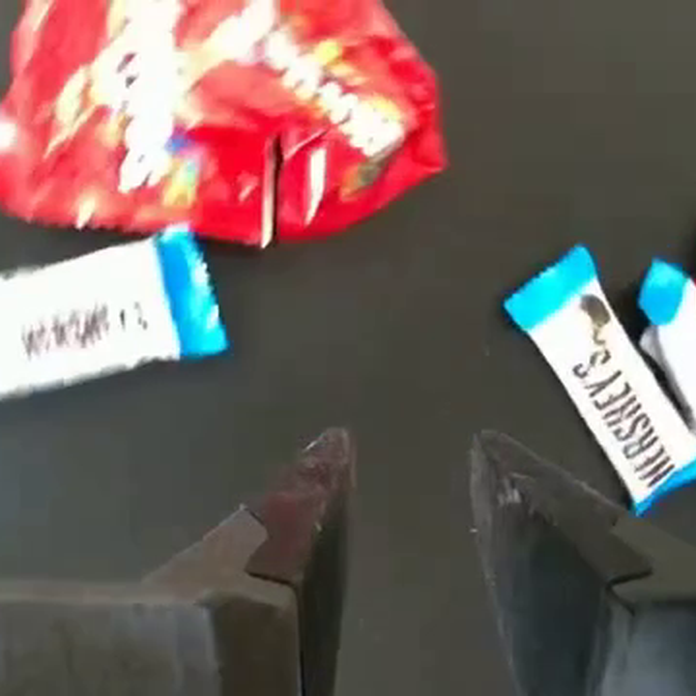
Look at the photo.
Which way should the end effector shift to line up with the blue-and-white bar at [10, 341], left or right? Left
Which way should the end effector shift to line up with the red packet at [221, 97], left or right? Left
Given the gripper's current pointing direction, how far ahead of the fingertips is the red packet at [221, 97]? Around 8.2 cm
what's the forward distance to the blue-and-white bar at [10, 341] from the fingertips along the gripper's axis Around 5.1 cm
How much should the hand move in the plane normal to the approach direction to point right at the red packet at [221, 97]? 4.8 cm left, then 6.3 cm up
